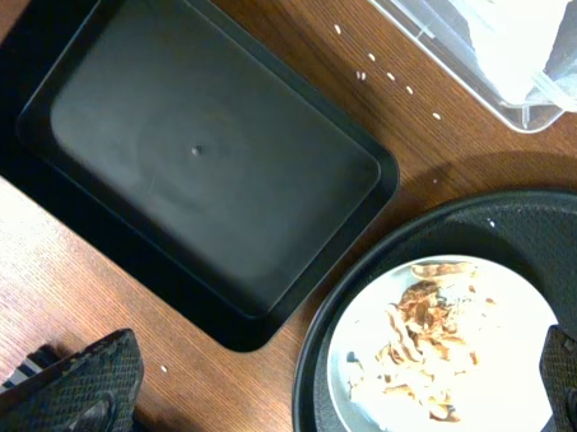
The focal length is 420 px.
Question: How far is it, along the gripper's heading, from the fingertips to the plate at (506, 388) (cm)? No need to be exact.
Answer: 17 centimetres

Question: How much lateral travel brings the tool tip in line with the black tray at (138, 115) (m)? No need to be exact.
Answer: 0.16 metres to the left

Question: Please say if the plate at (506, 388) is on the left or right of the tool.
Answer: Right

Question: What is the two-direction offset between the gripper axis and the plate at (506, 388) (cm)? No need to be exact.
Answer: 13 centimetres to the right / 22 centimetres down

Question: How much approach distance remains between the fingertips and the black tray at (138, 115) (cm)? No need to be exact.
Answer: 25 centimetres

